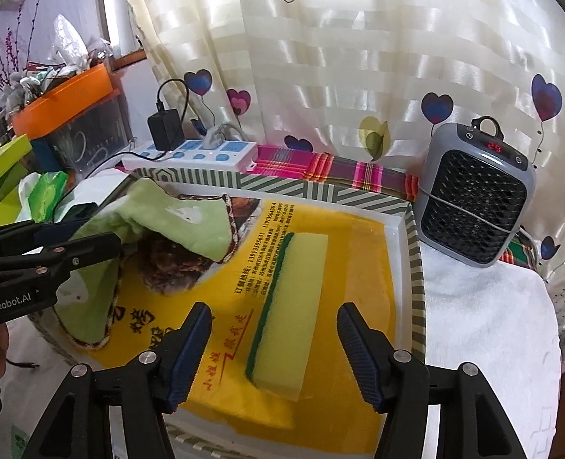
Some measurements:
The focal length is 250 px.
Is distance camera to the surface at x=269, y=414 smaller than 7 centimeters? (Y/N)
N
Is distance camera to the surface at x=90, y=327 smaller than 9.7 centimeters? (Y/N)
N
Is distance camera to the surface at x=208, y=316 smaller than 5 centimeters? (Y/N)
N
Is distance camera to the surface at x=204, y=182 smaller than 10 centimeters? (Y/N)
N
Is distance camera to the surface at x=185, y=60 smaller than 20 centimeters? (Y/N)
N
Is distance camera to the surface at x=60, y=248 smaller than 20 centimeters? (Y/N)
Y
